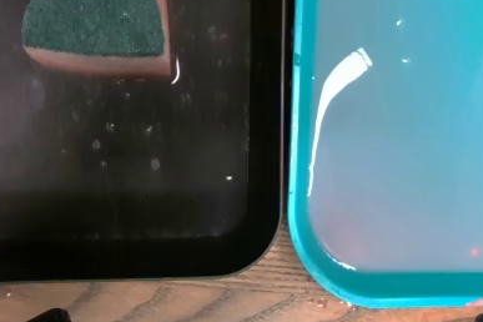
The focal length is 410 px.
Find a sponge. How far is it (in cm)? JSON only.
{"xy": [96, 33], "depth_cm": 14.6}
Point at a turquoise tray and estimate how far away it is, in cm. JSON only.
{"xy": [417, 288], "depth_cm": 19.8}
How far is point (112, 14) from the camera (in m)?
0.147
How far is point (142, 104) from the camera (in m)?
0.178
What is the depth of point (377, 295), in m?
0.191
